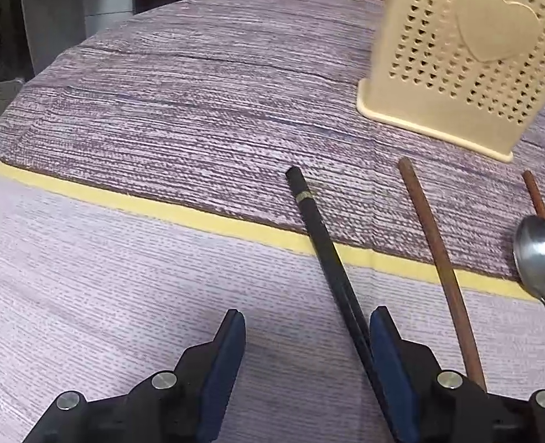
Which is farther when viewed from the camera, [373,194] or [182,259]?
[373,194]

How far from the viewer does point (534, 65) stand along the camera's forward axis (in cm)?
15.4

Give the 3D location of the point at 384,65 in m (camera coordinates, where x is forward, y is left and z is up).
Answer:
(0.198, -0.071, 0.103)

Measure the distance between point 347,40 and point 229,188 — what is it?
25.3cm

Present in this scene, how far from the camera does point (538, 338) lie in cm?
12.9

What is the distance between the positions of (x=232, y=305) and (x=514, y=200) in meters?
0.197

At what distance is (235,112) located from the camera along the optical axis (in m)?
0.219

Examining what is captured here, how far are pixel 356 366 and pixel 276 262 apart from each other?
0.057 m

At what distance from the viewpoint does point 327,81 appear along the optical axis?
0.845ft

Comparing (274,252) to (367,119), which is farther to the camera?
(367,119)

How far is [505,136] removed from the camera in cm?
20.4

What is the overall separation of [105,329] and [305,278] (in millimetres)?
90

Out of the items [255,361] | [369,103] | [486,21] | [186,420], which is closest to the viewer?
[186,420]

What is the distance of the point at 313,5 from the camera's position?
40.6cm

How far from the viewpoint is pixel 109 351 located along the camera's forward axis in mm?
119

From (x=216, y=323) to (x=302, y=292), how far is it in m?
0.039

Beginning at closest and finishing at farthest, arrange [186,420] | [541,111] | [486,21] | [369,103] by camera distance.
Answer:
1. [186,420]
2. [486,21]
3. [369,103]
4. [541,111]

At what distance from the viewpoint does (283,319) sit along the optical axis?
0.134 metres

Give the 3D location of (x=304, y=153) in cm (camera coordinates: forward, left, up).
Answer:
(19.7, -1.8, 4.0)

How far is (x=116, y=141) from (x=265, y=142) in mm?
95

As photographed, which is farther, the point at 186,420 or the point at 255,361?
the point at 255,361

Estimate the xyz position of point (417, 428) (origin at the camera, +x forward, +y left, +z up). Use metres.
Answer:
(0.062, -0.032, -0.047)

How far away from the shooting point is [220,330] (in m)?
0.105
